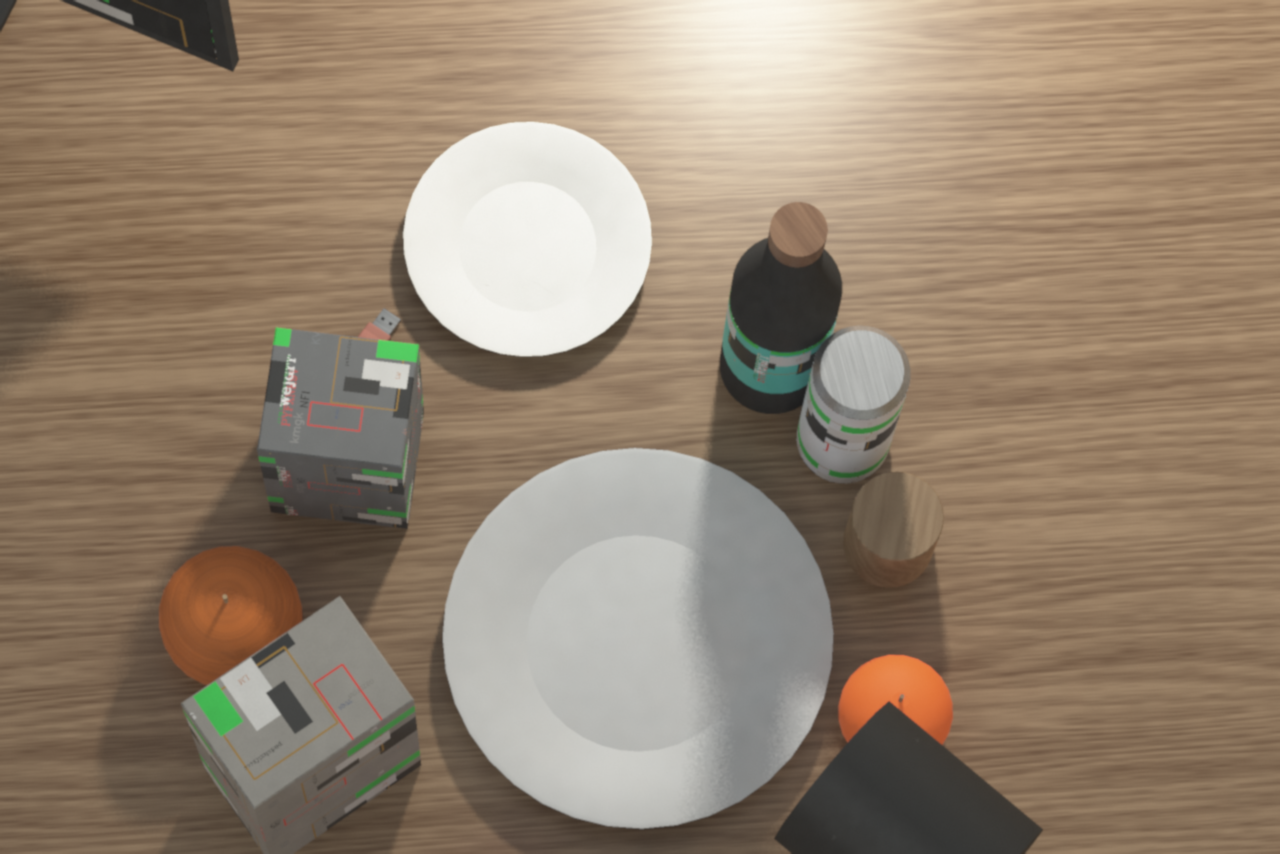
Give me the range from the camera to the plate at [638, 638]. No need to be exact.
about 7 ft
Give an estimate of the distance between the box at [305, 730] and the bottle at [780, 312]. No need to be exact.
about 1 ft
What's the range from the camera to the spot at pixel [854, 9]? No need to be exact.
about 8 ft
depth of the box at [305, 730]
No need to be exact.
about 7 ft
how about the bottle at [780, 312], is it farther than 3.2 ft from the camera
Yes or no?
yes
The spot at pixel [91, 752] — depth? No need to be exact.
about 7 ft
